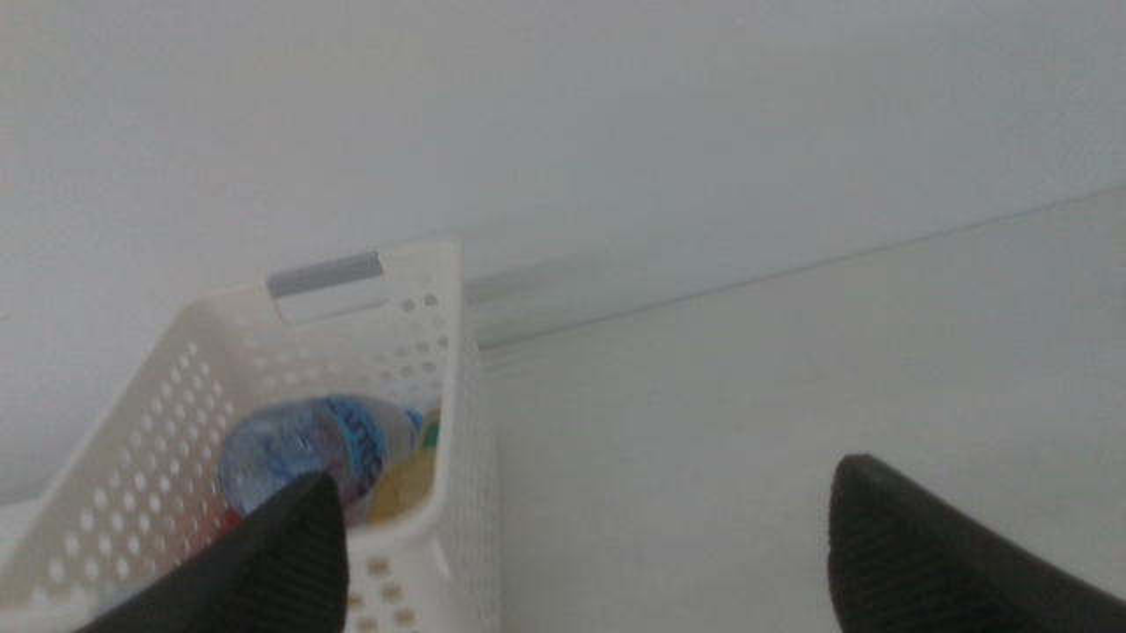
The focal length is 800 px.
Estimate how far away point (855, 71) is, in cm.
59.9
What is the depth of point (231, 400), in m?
0.52
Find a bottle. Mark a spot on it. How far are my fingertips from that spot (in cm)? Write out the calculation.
Where the fingertips would meet: at (589, 525), depth ~ 11.9 cm
Bottle: at (345, 436), depth ~ 43.6 cm
Forward = object depth - fingertip depth = 43.6 - 11.9 = 31.7 cm
Right of the fingertips ~ -12.3 cm
Down from the fingertips ~ 3.4 cm
Total distance = sqrt(forward**2 + right**2 + down**2) = sqrt(31.7**2 + (-12.3)**2 + 3.4**2) = 34.2 cm
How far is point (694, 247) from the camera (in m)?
0.66
